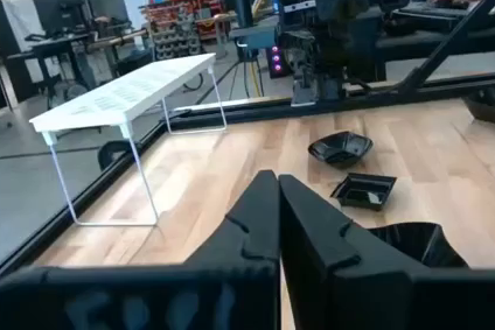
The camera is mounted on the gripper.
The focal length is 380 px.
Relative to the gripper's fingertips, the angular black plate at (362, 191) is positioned 11.9 centimeters right, 16.3 centimeters down and 27.9 centimeters forward.
